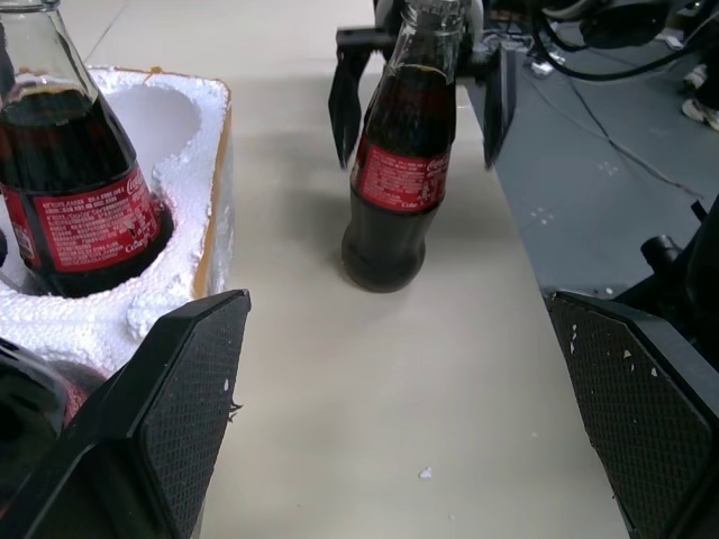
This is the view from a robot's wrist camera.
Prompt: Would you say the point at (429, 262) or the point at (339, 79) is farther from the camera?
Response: the point at (429, 262)

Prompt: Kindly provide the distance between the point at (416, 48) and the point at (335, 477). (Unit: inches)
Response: 8.2 inches

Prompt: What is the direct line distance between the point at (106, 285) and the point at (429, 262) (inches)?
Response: 8.0 inches

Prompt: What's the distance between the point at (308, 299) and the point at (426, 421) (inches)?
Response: 4.1 inches

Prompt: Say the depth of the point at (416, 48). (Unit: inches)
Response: 7.8 inches

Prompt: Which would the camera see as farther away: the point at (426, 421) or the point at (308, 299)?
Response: the point at (308, 299)

